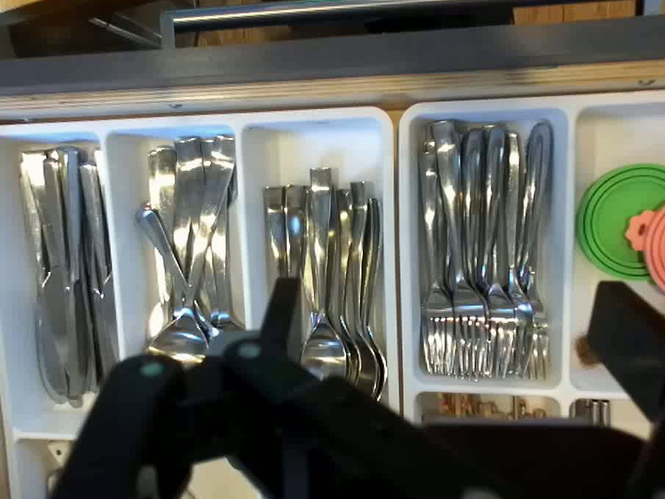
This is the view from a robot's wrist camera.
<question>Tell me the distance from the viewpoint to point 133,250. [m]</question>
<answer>Roughly 0.480 m from the viewpoint.</answer>
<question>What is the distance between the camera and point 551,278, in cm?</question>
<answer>It's about 41.7 cm away.</answer>
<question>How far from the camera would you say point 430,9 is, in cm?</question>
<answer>The camera is 37.3 cm from point 430,9.</answer>
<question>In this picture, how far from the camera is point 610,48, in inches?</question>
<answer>It's roughly 12.7 in from the lens.</answer>
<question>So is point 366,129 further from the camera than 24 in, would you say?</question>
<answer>No</answer>
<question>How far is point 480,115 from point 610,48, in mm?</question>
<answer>105 mm or so.</answer>
